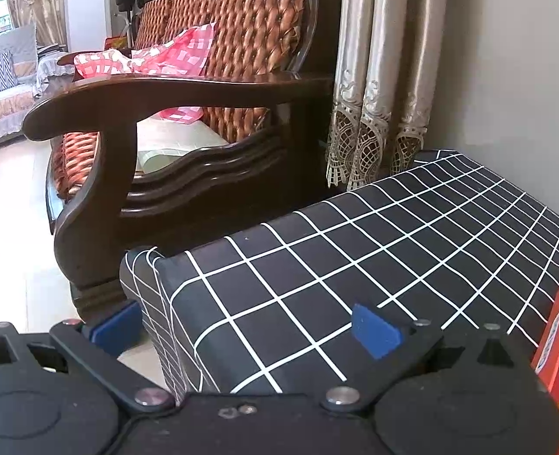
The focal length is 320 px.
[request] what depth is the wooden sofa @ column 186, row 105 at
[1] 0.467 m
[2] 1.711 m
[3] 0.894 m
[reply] 1
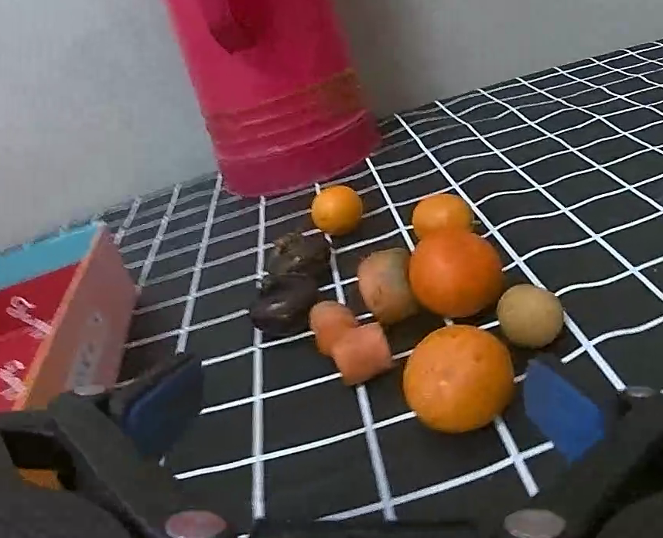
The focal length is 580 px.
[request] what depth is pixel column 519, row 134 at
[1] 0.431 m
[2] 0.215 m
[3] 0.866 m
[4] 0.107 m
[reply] 1
